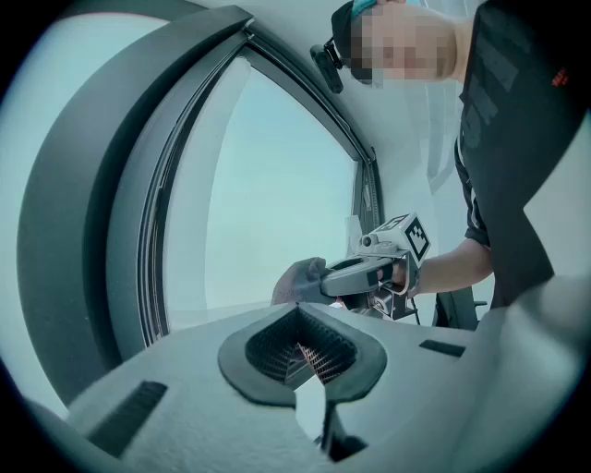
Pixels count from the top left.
> Tell me the distance from the viewpoint to the spot at (306, 323). No need to be exact.
89mm
> What is the distance between the camera and the spot at (285, 169)? No need to be exact.
412mm
> Are the camera and the spot at (179, 311) separated by more than 400mm?
No
> Which has more distance from the camera: the spot at (320, 313) or the spot at (206, 124)?
The spot at (206, 124)
> I want to know how far the spot at (244, 212) is from the camera. No need to be exact.
332mm
> What's the distance between the spot at (244, 212) and the spot at (277, 135)? No need to be exact.
266mm
> Along the viewing direction, how far away is the spot at (277, 135)? No need to be exact.
373mm
